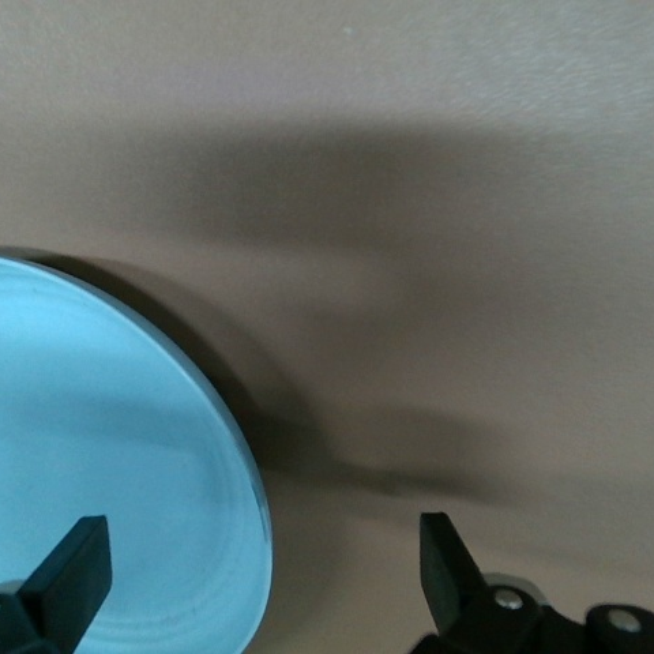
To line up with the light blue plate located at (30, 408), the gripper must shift left.
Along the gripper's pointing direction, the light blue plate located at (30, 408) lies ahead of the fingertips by 5.9 cm.
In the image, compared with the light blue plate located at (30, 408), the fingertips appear lower.
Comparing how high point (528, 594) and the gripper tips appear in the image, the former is lower.
